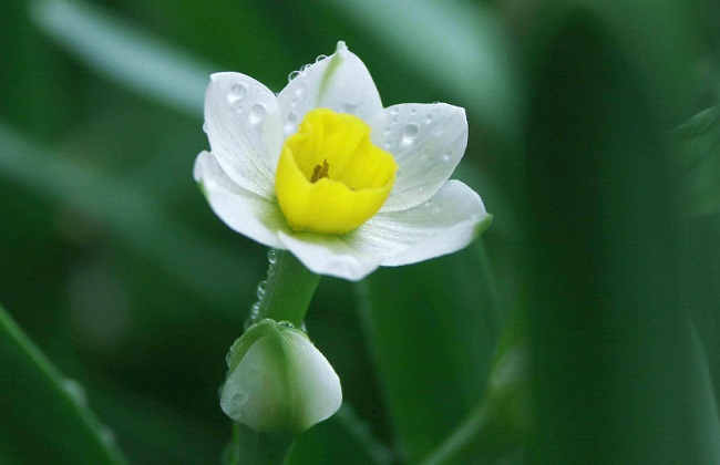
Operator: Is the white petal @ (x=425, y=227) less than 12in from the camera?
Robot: Yes
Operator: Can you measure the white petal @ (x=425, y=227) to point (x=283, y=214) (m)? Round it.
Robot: 0.02m
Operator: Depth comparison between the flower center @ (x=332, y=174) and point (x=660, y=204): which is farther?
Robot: The flower center @ (x=332, y=174)
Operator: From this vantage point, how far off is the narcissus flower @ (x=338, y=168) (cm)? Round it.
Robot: 18cm
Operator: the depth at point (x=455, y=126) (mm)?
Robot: 179mm
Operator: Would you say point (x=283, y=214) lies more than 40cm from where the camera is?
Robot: No
